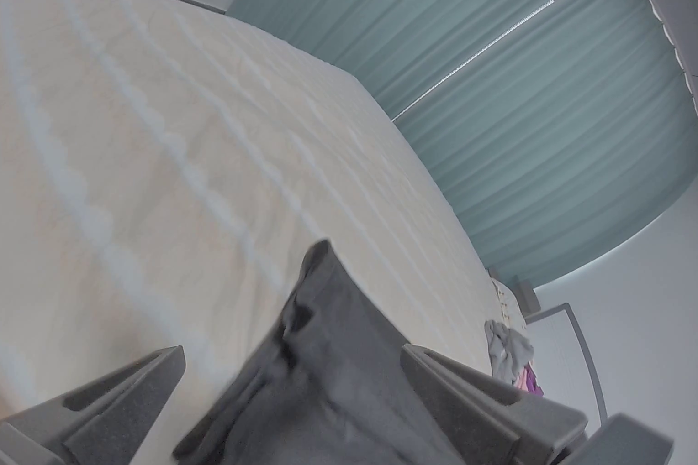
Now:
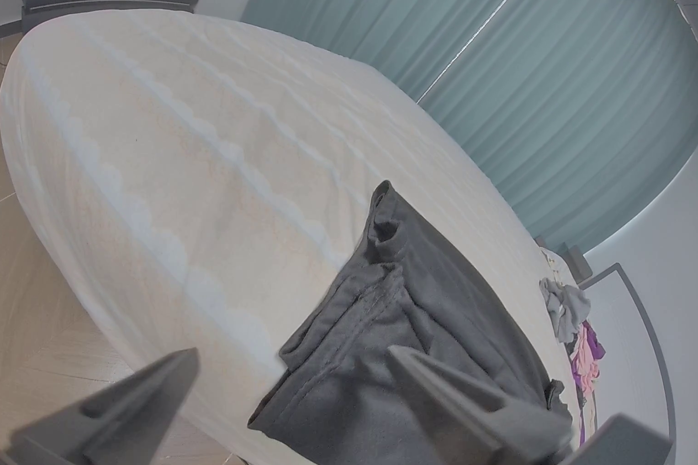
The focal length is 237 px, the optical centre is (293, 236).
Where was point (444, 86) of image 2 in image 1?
[423, 107]
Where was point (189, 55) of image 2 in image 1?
[105, 57]
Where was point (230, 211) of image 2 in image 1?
[77, 323]
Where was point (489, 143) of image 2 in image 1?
[457, 171]
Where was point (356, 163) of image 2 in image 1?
[286, 218]
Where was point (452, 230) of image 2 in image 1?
[395, 291]
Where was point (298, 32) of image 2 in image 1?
[286, 27]
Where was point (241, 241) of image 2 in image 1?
[88, 365]
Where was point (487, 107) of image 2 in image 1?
[462, 135]
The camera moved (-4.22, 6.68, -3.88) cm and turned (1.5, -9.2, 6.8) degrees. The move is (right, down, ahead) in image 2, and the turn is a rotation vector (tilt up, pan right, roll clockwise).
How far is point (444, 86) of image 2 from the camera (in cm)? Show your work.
Same point in image 1: (423, 107)
Lens distortion: too large to triangulate
Estimated depth ≈ 119.8 cm
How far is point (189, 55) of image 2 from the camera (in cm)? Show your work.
Same point in image 1: (105, 57)
Lens distortion: too large to triangulate
Estimated depth ≈ 21.1 cm
